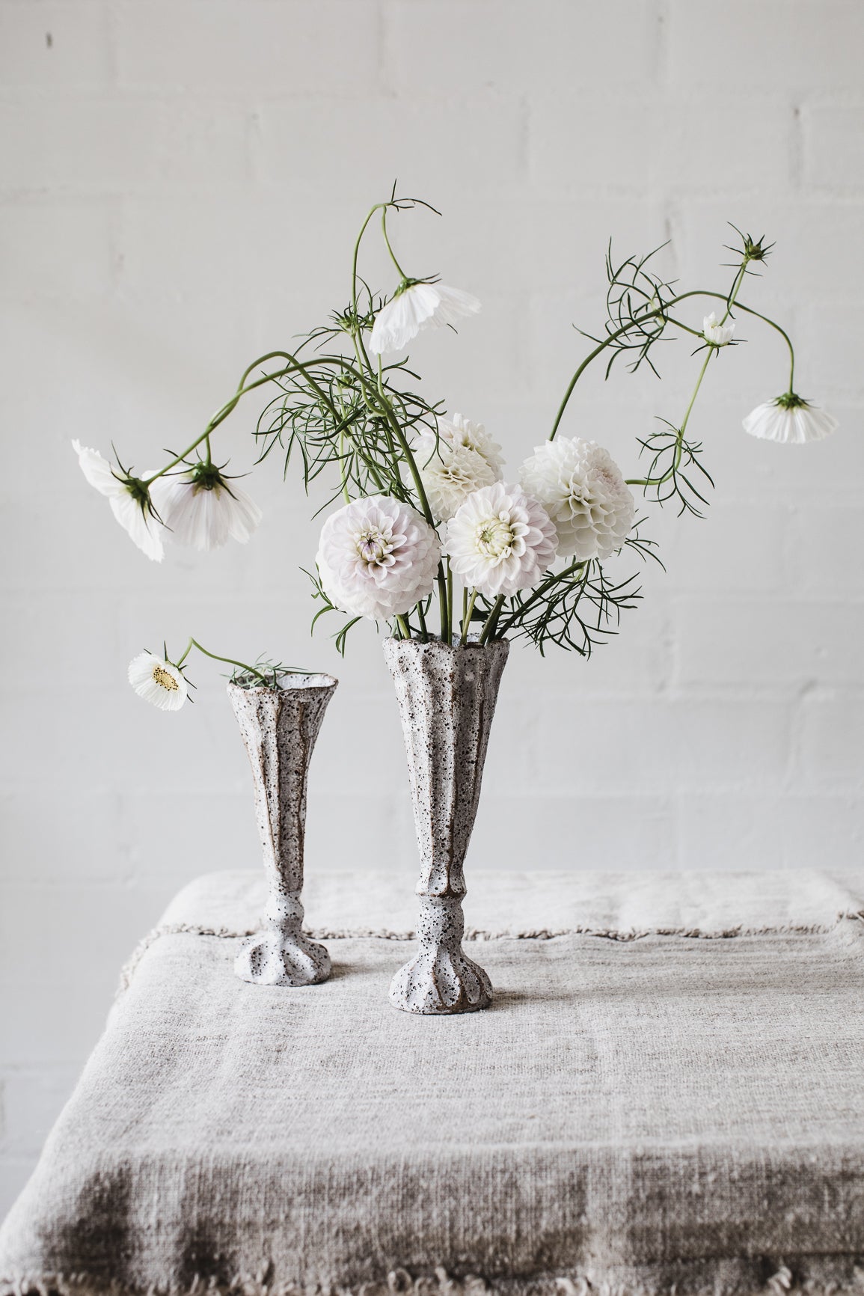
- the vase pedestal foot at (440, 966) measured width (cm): 5.2
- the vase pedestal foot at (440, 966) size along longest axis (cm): 7.5
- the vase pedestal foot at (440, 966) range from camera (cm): 112.7
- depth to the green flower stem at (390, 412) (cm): 106.9
